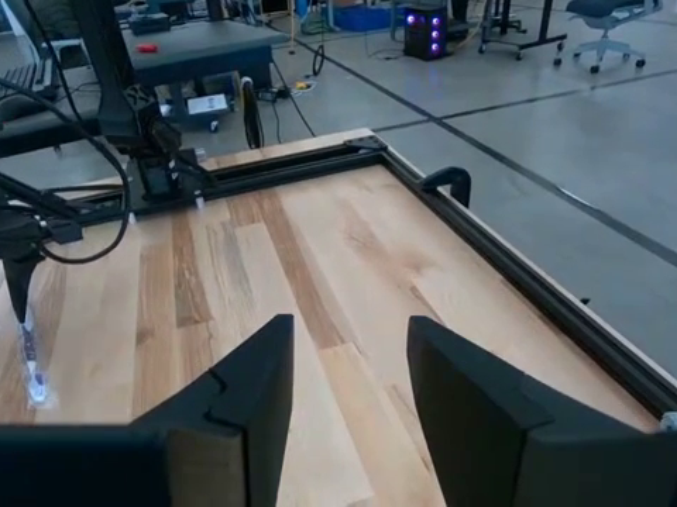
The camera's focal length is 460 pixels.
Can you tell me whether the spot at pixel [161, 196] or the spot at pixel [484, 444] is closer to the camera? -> the spot at pixel [484, 444]
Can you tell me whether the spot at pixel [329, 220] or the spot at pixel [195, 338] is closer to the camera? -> the spot at pixel [195, 338]
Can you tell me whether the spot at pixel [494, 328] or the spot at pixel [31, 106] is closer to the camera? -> the spot at pixel [494, 328]
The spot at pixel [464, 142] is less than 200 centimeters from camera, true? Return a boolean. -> false
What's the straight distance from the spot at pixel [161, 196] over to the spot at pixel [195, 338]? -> about 31.1 centimeters
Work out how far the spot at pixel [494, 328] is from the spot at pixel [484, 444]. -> about 40.8 centimeters
